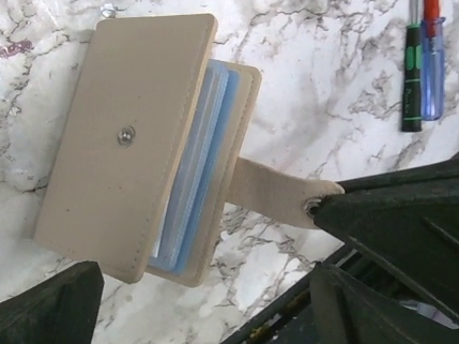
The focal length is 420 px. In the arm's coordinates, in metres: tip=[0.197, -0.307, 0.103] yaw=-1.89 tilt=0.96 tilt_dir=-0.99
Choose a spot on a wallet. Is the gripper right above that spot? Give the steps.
Wallet: at (131, 140)
Going straight down, the gripper lands at: (147, 253)
Offset right in the image ≈ -0.003 m
Offset up in the image ≈ 0.046 m
Image right, in the arm's axes = (cos(yaw), sin(yaw)) = (cos(-1.89), sin(-1.89)) = (-0.314, -0.949)
Image up, in the arm's axes = (-sin(yaw), cos(yaw)) = (0.949, -0.314)
Move = offset right × image right + offset up × image up = -0.003 × (-0.314, -0.949) + 0.046 × (0.949, -0.314) = (0.045, -0.012) m
New position = tip + move = (0.197, -0.307) + (0.045, -0.012) = (0.242, -0.319) m
Length of the move = √(0.045² + (-0.012)²) = 0.047 m
Lined up (within 0.02 m)? 0.047 ≥ 0.02, so no
